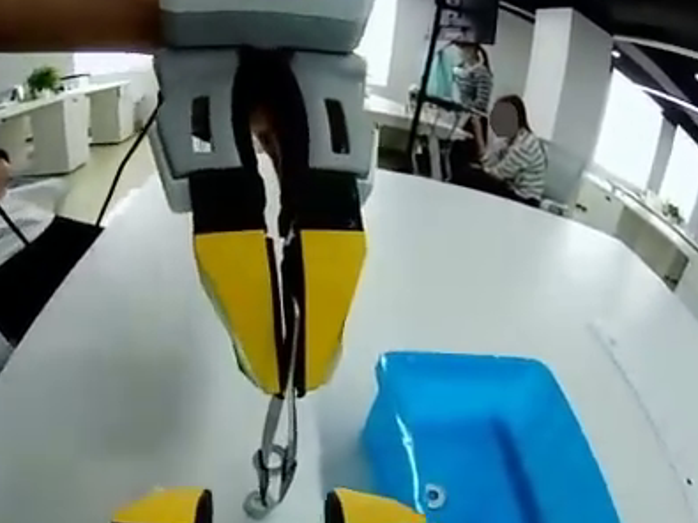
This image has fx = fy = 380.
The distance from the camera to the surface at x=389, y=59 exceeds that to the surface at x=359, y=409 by 355 centimeters.
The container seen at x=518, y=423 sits 22 centimeters from the camera.
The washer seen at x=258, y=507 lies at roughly 15 centimeters from the camera.
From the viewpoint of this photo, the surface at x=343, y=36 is 13 centimeters away.
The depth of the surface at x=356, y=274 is 11 centimeters.
